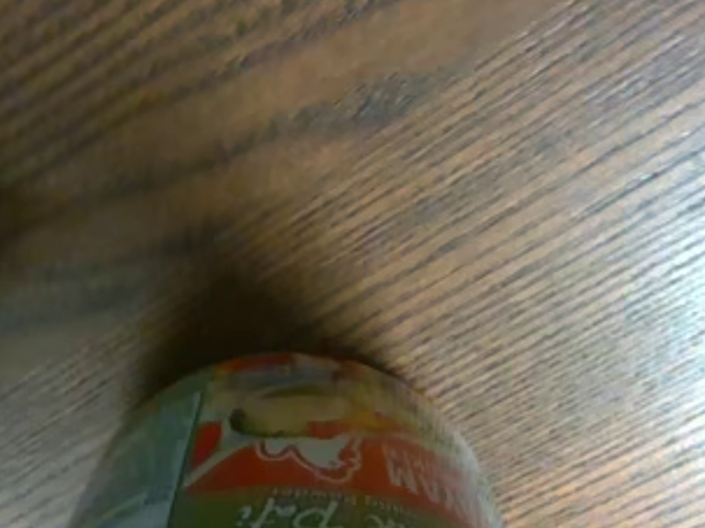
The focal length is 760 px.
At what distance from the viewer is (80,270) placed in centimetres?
11.7

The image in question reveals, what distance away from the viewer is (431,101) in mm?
111

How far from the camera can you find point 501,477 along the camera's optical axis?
5.15 inches

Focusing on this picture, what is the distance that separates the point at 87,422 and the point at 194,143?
0.052 m

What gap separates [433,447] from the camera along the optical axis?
102 millimetres

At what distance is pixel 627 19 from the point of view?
109 millimetres

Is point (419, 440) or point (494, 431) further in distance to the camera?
point (494, 431)

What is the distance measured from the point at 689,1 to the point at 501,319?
0.051 metres

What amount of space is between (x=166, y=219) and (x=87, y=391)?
0.111 ft

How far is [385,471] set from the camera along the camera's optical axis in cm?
8.7

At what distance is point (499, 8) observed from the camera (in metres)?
0.107

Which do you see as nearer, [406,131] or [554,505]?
[406,131]

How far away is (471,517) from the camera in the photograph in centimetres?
9.0

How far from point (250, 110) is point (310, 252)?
0.076ft

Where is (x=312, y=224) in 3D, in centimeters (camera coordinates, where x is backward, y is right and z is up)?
(-11.6, -0.6, 0.6)

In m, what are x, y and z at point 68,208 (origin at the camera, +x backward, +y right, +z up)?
(-0.114, -0.044, 0.009)

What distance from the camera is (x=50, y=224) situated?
0.375ft

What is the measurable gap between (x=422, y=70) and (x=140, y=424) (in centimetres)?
6.5

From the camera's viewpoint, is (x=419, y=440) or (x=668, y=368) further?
(x=668, y=368)

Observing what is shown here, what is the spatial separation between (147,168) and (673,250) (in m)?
0.080

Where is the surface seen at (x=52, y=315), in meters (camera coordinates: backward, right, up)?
(-0.119, -0.049, -0.008)
